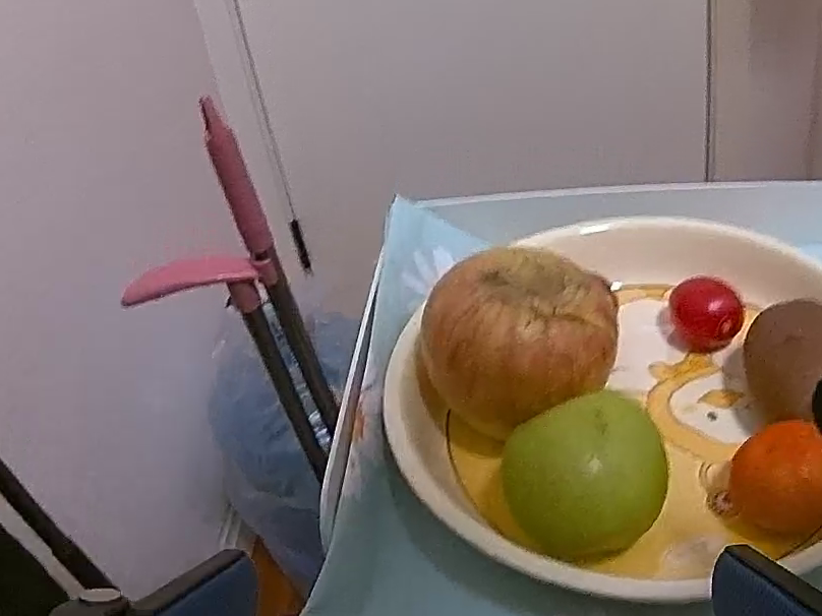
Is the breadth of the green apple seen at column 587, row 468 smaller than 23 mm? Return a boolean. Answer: false
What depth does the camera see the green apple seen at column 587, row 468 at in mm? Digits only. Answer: 223
